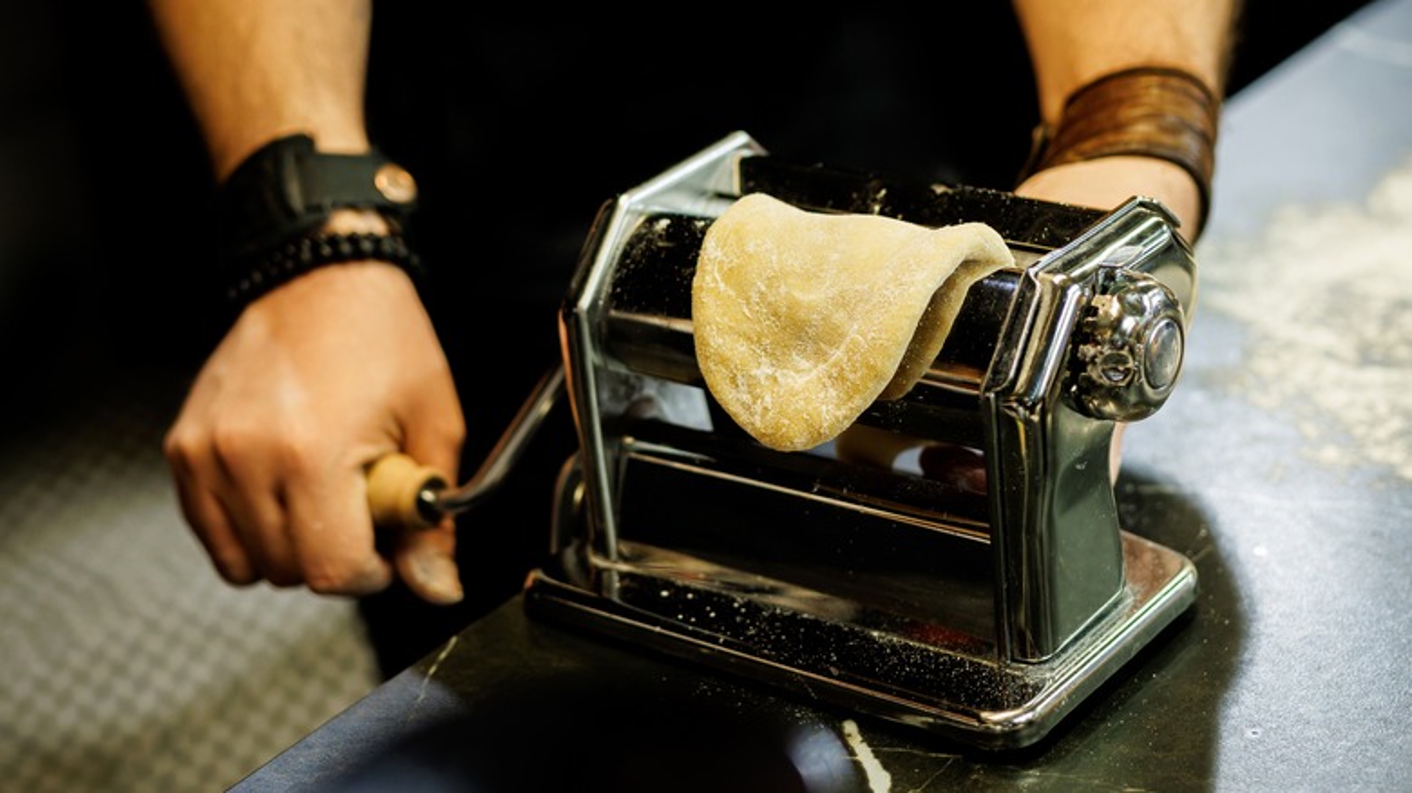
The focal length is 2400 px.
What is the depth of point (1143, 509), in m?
0.807
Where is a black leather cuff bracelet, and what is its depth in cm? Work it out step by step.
Position in the image: (301, 210)
Opposite edges: (218, 238), (415, 185)
Apparent size = √((415 - 218)² + (238 - 185)²) = 204 px
Real size ≈ 7.7 cm
Depth = focal length × real size / apparent size = 2400 × 7.7 / 204 = 90.6 cm
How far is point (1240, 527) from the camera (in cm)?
79.3
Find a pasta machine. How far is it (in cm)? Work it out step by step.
Position in the image: (868, 529)
Opposite edges: (580, 453), (1193, 567)
Apparent size = √((1193 - 580)² + (567 - 453)²) = 624 px
Real size ≈ 19.1 cm
Depth = focal length × real size / apparent size = 2400 × 19.1 / 624 = 73.5 cm
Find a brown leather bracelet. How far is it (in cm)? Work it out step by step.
Position in the image: (1137, 124)
Opposite edges: (1036, 131), (1217, 124)
Apparent size = √((1217 - 1036)² + (131 - 124)²) = 181 px
Real size ≈ 6.6 cm
Depth = focal length × real size / apparent size = 2400 × 6.6 / 181 = 87.5 cm
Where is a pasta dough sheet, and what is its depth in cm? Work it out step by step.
Position in the image: (826, 310)
Opposite edges: (699, 357), (1007, 248)
Apparent size = √((1007 - 699)² + (357 - 248)²) = 327 px
Real size ≈ 9.5 cm
Depth = focal length × real size / apparent size = 2400 × 9.5 / 327 = 69.7 cm
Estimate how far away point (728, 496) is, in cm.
76.6
